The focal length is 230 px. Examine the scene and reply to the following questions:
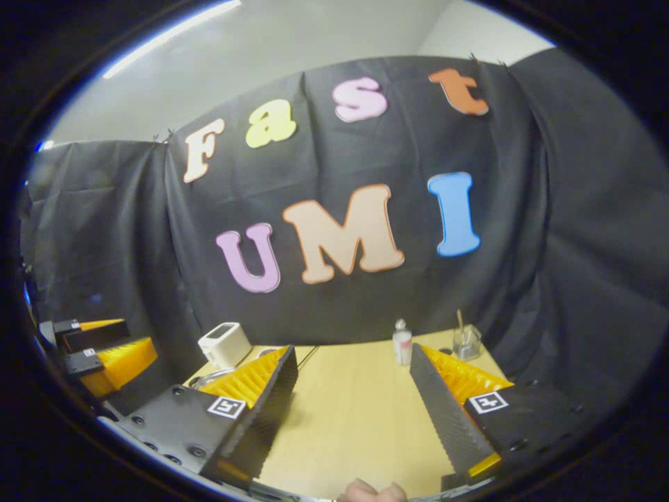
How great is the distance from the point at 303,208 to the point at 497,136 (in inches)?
31.79

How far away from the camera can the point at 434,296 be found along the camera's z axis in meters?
0.763

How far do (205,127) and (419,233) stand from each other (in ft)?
3.475

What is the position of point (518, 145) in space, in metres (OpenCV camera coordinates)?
(0.667, -0.458, 0.529)

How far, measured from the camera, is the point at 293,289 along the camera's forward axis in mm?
856

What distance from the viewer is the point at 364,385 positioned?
1.948ft

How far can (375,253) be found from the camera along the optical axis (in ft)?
2.529

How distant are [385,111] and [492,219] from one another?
59.3 centimetres

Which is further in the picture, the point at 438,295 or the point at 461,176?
the point at 438,295

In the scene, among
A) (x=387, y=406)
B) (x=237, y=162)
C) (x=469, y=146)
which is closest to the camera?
(x=387, y=406)

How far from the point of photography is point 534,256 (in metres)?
0.615

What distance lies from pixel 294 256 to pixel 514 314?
968 millimetres

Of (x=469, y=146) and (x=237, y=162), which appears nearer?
(x=469, y=146)

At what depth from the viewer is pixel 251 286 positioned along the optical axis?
87.3 centimetres

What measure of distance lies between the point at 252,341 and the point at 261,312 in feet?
0.679

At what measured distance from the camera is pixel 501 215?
2.074 ft

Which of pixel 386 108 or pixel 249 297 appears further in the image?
pixel 249 297

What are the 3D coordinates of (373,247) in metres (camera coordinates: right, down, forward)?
(0.134, -0.013, 0.768)

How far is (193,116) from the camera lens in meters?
0.731

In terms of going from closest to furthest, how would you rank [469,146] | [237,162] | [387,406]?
[387,406] → [469,146] → [237,162]

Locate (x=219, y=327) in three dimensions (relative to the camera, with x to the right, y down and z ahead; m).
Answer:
(-0.518, 0.375, 0.846)

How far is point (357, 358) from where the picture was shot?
757 mm

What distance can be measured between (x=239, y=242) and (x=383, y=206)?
0.572 m
